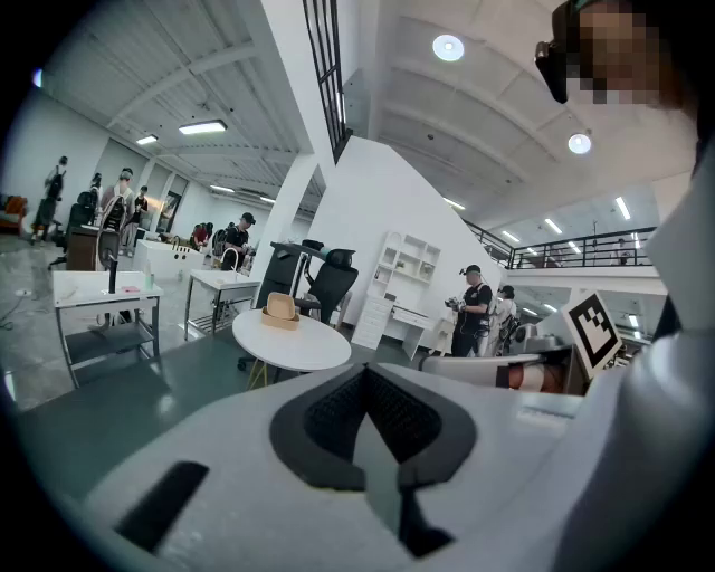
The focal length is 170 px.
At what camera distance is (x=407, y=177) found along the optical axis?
289.3 cm

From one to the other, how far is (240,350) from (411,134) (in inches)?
260.61

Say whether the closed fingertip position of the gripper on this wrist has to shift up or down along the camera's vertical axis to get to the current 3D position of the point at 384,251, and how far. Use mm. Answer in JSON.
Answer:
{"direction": "up", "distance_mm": 565}

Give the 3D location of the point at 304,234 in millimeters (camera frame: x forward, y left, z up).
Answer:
(5110, 1845, 1560)

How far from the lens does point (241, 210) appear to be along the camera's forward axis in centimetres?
411.0

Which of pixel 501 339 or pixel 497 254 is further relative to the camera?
pixel 497 254

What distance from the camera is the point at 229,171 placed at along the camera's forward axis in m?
3.300

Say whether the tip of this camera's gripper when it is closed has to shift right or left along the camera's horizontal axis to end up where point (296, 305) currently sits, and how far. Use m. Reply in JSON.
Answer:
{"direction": "left", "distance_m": 0.375}

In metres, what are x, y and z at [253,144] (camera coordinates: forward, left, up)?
(2.163, 1.926, 2.441)

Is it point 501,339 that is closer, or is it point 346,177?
point 501,339

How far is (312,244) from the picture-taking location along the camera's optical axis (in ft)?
7.815

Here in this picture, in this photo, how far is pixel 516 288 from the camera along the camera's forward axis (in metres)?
3.775

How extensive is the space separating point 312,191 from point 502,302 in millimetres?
4631

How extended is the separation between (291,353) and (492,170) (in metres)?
7.282

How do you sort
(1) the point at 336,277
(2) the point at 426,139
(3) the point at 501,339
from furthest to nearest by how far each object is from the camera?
(2) the point at 426,139, (3) the point at 501,339, (1) the point at 336,277

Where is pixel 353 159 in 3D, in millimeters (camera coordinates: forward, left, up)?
(2833, 171, 2392)

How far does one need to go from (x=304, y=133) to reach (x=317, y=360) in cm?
233.3

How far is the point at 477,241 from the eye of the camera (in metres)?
3.017

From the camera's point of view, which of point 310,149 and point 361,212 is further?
point 361,212

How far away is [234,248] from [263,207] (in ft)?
9.559

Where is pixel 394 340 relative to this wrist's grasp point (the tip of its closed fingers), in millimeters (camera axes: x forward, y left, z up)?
(3017, -618, -1052)

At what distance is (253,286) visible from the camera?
1.824 metres

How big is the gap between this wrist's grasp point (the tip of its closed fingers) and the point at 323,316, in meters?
1.189

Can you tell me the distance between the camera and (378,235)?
2879 millimetres

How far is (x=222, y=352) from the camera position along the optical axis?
1.152 metres

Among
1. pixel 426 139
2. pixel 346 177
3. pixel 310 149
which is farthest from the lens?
pixel 426 139

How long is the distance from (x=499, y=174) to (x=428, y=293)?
5453 millimetres
